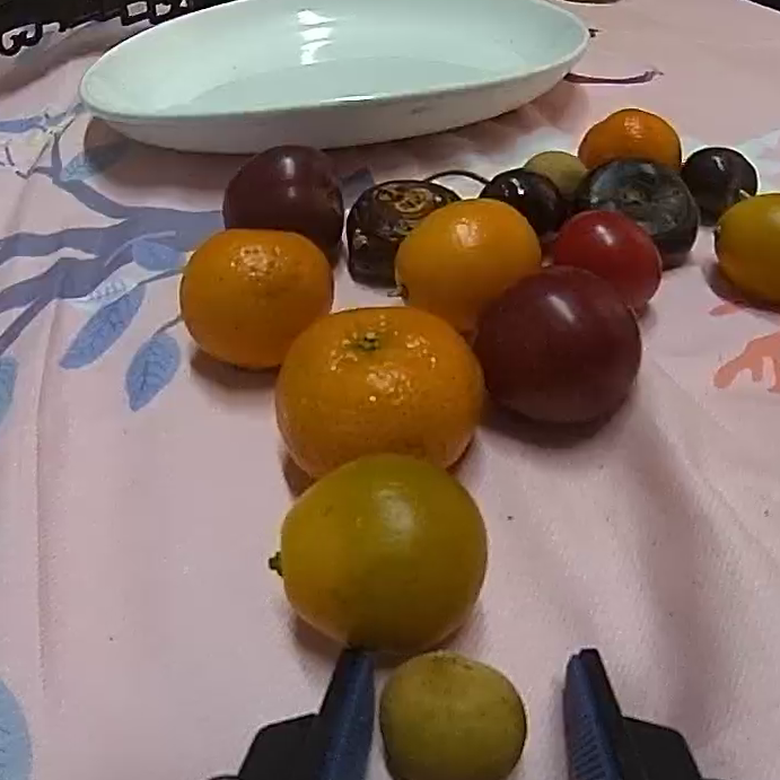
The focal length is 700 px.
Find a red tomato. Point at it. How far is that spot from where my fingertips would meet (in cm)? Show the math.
Where the fingertips would meet: pixel (465, 672), depth ~ 13.1 cm
Red tomato: pixel (601, 242), depth ~ 18.0 cm
Forward = object depth - fingertip depth = 18.0 - 13.1 = 4.9 cm
Right of the fingertips ~ 3.7 cm
Down from the fingertips ~ -10.3 cm
Distance = sqrt(forward**2 + right**2 + down**2) = sqrt(4.9**2 + 3.7**2 + (-10.3)**2) = 12.0 cm
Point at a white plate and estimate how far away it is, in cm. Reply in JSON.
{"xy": [382, 58], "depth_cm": 33.4}
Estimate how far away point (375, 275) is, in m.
0.206
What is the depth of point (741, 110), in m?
0.310
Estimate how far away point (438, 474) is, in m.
0.122
